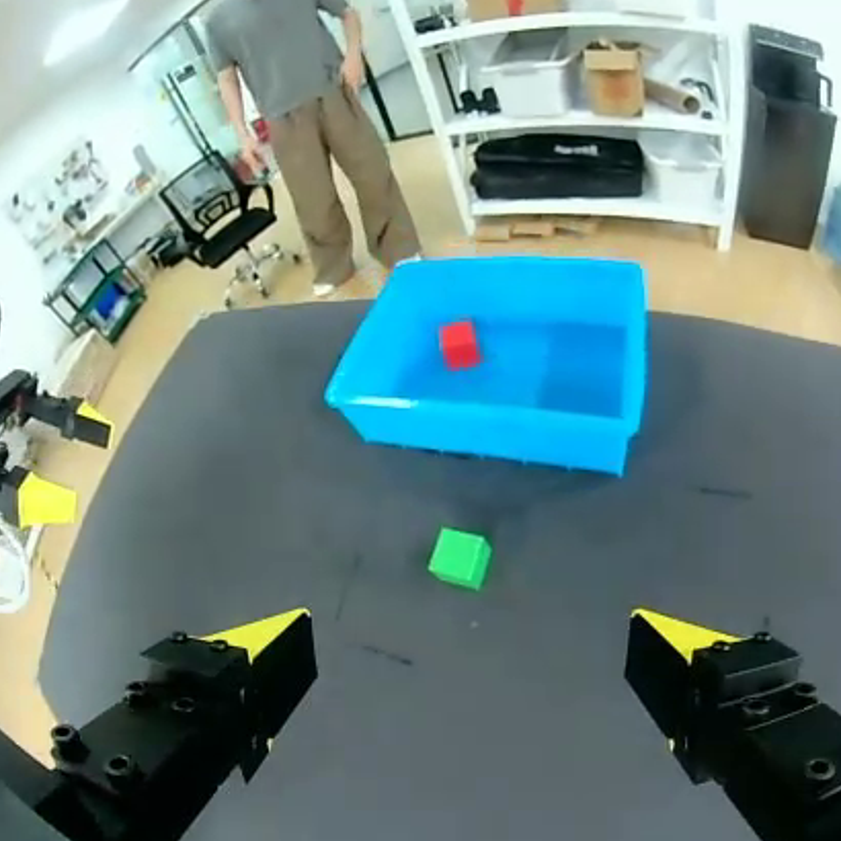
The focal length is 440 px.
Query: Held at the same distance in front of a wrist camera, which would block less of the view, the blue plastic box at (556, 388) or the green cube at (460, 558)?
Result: the green cube
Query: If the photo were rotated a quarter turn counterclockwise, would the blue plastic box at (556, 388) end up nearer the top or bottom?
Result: top
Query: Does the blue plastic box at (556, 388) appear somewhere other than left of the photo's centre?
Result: yes
